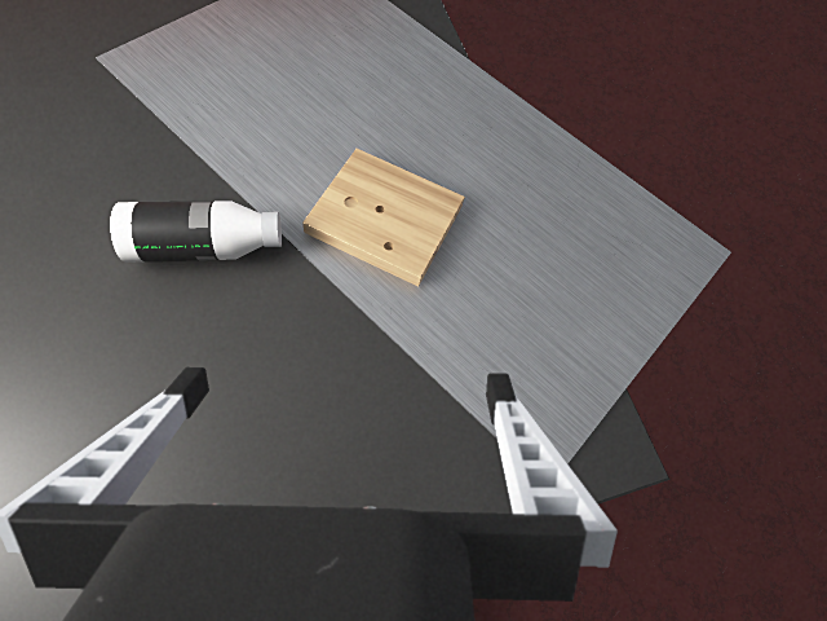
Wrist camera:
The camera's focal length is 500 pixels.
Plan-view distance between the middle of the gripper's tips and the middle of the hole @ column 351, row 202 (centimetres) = 23.1
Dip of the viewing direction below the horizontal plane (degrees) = 64
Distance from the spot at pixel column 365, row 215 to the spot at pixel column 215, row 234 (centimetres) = 13.0
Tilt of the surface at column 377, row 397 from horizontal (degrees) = 0
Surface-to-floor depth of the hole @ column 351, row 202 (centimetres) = 0.3
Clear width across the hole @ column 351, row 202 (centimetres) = 1.3
